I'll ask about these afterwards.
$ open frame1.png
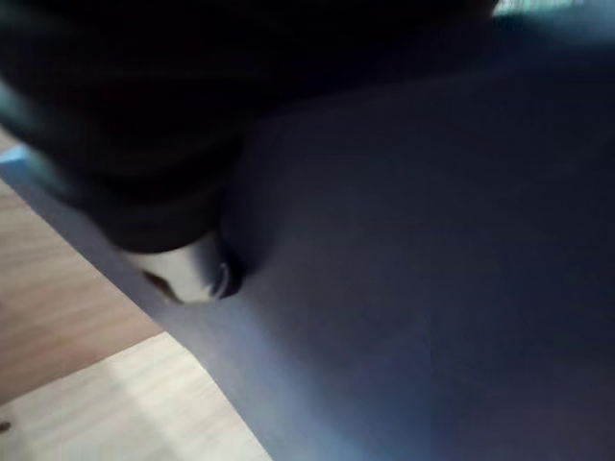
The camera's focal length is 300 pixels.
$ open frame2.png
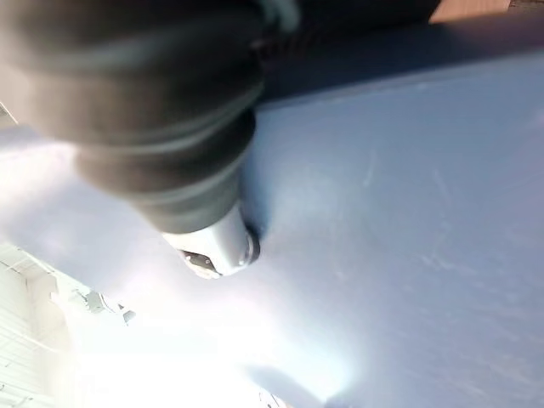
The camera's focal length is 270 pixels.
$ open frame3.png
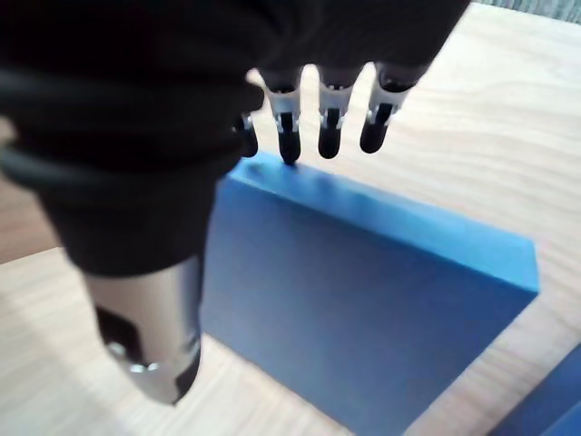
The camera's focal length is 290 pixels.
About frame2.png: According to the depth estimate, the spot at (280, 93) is 66mm from the camera.
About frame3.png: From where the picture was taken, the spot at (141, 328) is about 72mm away.
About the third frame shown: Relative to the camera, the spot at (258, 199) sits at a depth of 141mm.
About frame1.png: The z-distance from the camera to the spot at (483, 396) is 75mm.
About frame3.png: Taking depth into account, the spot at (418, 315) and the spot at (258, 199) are 90mm apart.
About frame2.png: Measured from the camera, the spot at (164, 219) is 80mm away.
